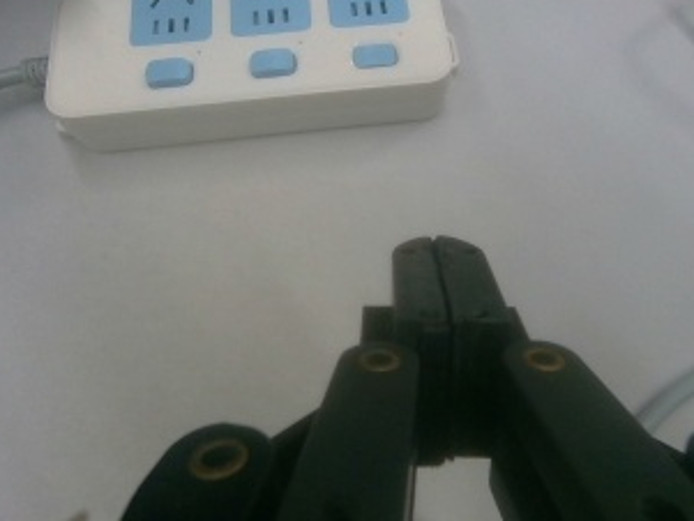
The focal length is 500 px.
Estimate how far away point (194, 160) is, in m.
0.222
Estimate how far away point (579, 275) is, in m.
0.209
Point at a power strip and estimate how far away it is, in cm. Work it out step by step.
Position in the image: (238, 54)
Opposite edges: (48, 71), (448, 36)
Span in pixels = √((448 - 48)² + (71 - 36)²) = 402 px
Physical span ≈ 16.5 cm
Distance = focal length · physical span / span in pixels = 500 · 16.5 / 402 = 20.5 cm
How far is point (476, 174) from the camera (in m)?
0.223
